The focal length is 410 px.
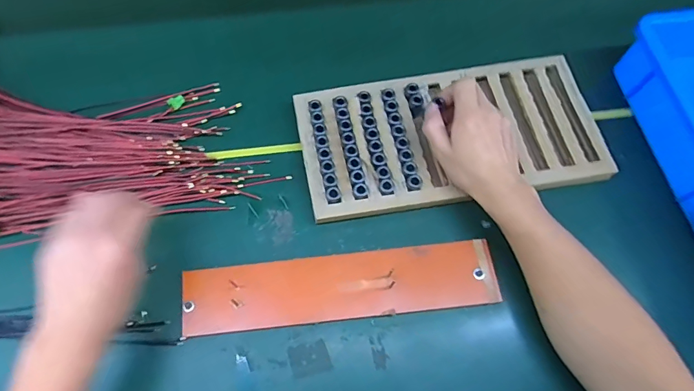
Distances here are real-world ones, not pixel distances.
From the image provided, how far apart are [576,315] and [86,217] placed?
0.47 m

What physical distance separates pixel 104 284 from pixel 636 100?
2.036 ft

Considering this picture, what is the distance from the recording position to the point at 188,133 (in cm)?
50.9

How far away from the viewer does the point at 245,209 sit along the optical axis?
48.1 centimetres

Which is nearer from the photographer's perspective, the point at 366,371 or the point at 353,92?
the point at 366,371

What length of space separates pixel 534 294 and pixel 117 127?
52.6 centimetres

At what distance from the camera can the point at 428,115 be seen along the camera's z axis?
0.47 m

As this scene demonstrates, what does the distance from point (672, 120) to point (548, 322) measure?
0.860 feet

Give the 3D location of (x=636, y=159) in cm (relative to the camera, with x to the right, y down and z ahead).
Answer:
(34.0, -4.1, 52.0)

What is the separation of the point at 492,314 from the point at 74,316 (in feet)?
1.32

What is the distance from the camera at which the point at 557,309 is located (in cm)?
42.6

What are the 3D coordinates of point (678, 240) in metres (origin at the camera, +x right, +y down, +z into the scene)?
(0.366, 0.052, 0.488)

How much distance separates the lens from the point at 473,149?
44.4cm

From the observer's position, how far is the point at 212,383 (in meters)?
0.40

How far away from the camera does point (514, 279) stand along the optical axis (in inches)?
17.86

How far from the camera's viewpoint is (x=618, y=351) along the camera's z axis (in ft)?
1.27

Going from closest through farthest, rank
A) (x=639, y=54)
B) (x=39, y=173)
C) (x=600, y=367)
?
(x=600, y=367)
(x=39, y=173)
(x=639, y=54)

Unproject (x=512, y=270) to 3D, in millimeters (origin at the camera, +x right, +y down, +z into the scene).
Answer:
(177, 83, 455)

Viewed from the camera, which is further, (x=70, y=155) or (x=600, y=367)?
(x=70, y=155)

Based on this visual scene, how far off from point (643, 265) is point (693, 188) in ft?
0.32

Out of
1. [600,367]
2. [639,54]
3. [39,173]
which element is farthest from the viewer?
[639,54]

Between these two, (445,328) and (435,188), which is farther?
(435,188)

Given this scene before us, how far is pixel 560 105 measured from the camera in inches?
20.95
